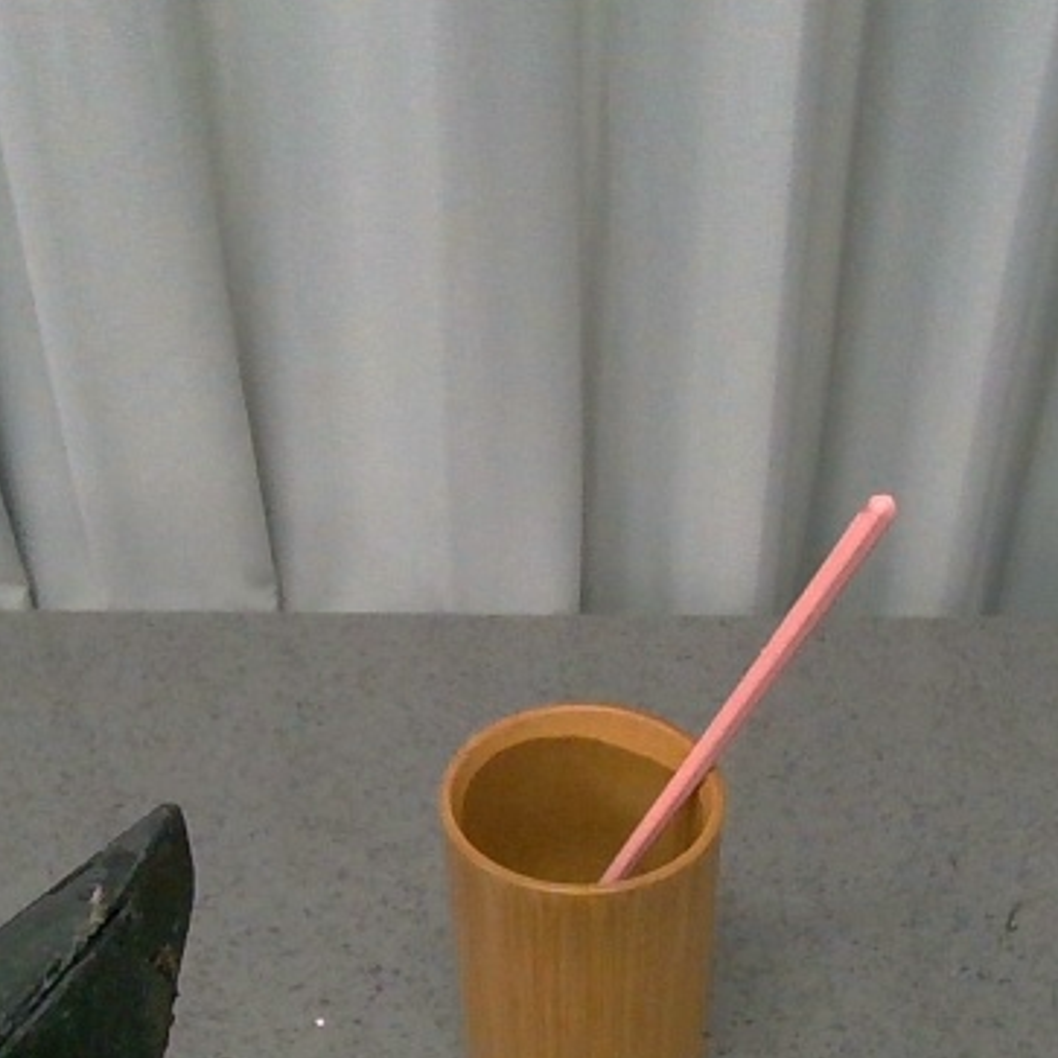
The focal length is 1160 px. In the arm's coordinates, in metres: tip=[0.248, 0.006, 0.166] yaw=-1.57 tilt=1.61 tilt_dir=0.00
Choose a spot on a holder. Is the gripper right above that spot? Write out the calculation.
Holder: at (587, 939)
Where the gripper would land: below the image
Offset right in the image ≈ -0.003 m
Offset up in the image ≈ 0.152 m
Image right, in the arm's axes = (cos(yaw), sin(yaw)) = (cos(-1.57), sin(-1.57)) = (0.001, -1.000)
Image up, in the arm's axes = (-sin(yaw), cos(yaw)) = (1.000, 0.001)
Move = offset right * image right + offset up * image up = -0.003 * (0.001, -1.000) + 0.152 * (1.000, 0.001) = (0.152, 0.003) m
Goal = tip + move = (0.248, 0.006) + (0.152, 0.003) = (0.400, 0.009) m
Length of the move = sqrt(0.152^2 + 0.003^2) = 0.152 m
Lined up (within 0.02 m)? 0.152 >= 0.02, so no
